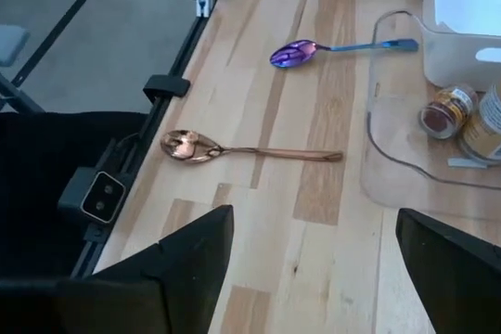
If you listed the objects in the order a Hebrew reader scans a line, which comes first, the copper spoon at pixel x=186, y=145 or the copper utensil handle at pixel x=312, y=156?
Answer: The copper utensil handle
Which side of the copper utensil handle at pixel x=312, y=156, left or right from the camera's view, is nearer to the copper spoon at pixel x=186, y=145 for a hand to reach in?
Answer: Left
